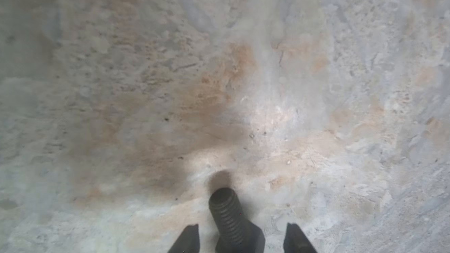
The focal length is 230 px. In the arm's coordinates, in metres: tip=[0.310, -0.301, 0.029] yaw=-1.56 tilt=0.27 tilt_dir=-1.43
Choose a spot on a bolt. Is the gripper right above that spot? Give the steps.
Bolt: pixel (225, 206)
Going straight down, the gripper lands at: (234, 215)
Offset right in the picture ≈ -0.004 m
Offset up in the picture ≈ 0.005 m
Picture right, in the arm's axes = (cos(yaw), sin(yaw)) = (cos(-1.56), sin(-1.56)) = (0.011, -1.000)
Picture up, in the arm's axes = (-sin(yaw), cos(yaw)) = (1.000, 0.011)
Move = offset right * picture right + offset up * picture up = -0.004 * (0.011, -1.000) + 0.005 * (1.000, 0.011) = (0.005, 0.004) m
Target = tip + move = (0.310, -0.301) + (0.005, 0.004) = (0.315, -0.297) m
Distance to move = sqrt(0.005^2 + 0.004^2) = 0.006 m
Lined up (within 0.02 m)? 0.006 < 0.02, so yes
